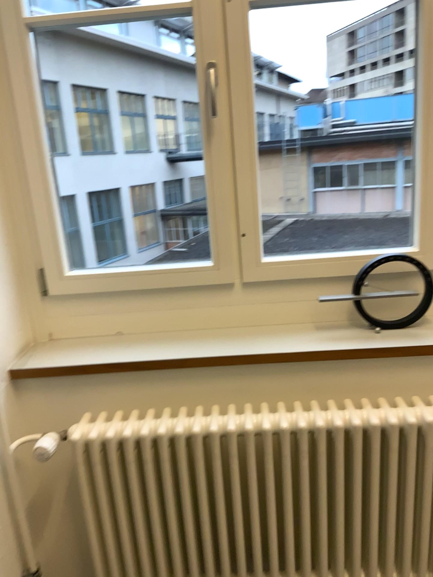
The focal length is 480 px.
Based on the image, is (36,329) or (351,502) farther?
(36,329)

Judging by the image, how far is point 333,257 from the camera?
1.49 m

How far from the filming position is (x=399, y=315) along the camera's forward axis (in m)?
1.51

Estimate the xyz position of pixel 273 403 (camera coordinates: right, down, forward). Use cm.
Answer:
(16, 34, 137)

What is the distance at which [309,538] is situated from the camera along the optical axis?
4.57 feet

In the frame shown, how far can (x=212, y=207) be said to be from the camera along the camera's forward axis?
56.9 inches

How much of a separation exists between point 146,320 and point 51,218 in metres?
0.43

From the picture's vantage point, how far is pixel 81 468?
4.30 feet

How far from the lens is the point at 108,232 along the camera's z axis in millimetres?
4145

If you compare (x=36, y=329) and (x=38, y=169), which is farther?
(x=36, y=329)

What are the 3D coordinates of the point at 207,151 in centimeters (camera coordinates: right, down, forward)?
(-2, -38, 140)

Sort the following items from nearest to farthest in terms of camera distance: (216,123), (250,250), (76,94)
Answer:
(216,123), (250,250), (76,94)

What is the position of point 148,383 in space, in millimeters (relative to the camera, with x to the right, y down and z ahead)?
(-198, 300, 1430)

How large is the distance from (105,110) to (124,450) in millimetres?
3231

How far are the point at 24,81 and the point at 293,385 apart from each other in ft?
3.83

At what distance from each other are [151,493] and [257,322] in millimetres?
592

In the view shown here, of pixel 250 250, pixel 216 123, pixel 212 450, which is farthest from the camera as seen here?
pixel 250 250

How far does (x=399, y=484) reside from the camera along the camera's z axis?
4.31 ft

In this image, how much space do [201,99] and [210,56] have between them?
116mm

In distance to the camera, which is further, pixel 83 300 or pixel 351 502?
pixel 83 300

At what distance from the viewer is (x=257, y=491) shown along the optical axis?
1464 millimetres

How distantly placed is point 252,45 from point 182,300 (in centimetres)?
78

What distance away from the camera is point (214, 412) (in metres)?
1.35
